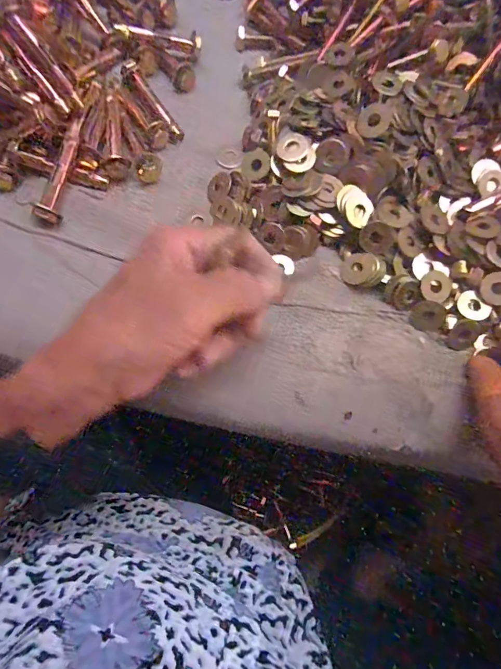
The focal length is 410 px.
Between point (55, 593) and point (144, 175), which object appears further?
point (144, 175)

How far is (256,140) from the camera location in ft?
0.92

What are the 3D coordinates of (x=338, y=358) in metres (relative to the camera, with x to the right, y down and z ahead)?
(0.056, 0.016, 0.263)

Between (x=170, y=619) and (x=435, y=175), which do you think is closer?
(x=170, y=619)

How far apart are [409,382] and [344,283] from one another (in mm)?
77

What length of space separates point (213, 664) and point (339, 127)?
1.039ft

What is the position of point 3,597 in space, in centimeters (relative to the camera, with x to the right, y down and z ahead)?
(-12.5, 13.4, 20.7)

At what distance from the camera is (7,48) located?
25.0 centimetres

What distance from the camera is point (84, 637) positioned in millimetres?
192

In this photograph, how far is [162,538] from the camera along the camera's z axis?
29.5 cm

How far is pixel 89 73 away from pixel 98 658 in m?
0.36

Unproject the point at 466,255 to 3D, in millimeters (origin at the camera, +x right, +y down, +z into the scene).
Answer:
(141, -52, 266)

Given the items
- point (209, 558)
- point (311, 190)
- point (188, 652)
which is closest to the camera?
point (188, 652)

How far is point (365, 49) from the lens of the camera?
0.28 metres

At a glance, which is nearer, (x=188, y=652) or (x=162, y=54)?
(x=188, y=652)

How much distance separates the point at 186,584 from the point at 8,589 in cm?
9.4

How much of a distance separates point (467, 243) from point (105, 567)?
294mm

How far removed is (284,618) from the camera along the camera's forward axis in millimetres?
273

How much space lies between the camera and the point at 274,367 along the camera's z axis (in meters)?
0.26

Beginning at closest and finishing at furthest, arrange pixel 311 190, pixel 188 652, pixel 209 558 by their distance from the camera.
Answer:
pixel 188 652 → pixel 311 190 → pixel 209 558

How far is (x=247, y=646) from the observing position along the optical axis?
0.23m

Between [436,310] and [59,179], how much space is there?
0.26 metres

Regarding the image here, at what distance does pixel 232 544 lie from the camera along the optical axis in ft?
0.99
